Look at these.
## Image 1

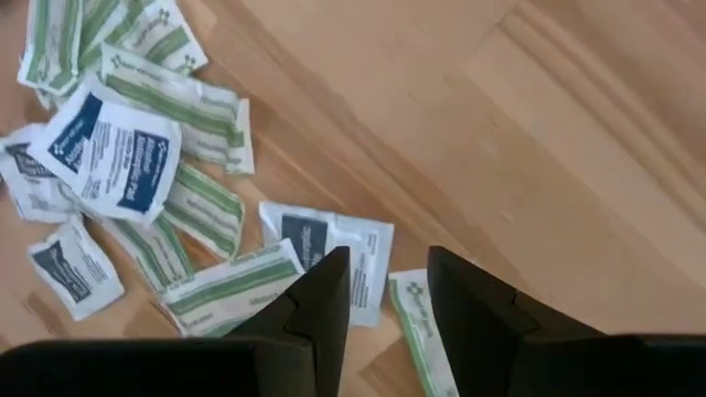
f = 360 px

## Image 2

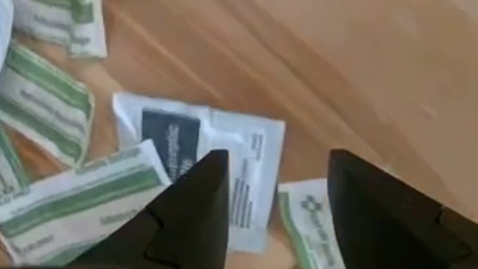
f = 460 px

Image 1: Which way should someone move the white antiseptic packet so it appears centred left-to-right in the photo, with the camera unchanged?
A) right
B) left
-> A) right
